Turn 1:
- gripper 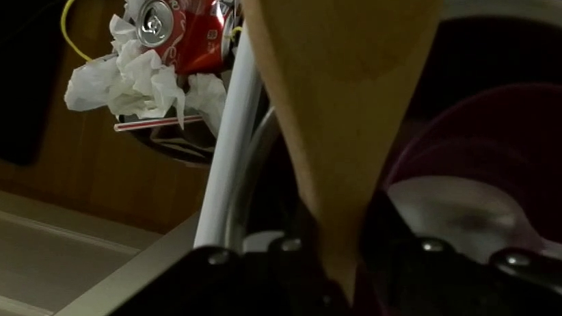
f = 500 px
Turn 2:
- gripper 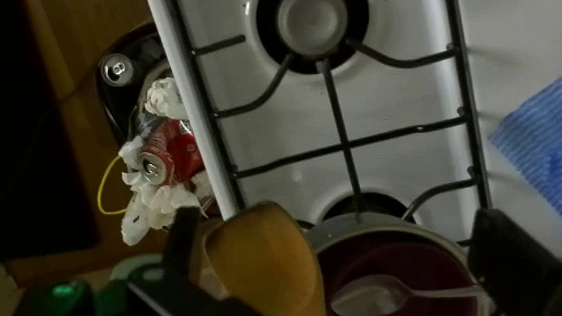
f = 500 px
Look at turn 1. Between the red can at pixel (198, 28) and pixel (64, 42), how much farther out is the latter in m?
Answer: 0.66 meters
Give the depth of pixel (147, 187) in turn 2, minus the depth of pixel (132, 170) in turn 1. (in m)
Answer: -0.52 meters
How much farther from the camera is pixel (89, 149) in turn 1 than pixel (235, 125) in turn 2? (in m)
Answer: 0.78 meters
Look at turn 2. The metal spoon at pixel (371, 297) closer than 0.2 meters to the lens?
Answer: no
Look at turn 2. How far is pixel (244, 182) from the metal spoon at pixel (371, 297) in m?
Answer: 0.17 meters
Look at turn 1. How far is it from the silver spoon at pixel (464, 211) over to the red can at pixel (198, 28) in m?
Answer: 0.44 meters
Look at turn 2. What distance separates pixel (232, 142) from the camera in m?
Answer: 0.49 meters
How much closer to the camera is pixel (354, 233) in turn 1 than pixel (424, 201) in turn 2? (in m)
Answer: 0.35 meters
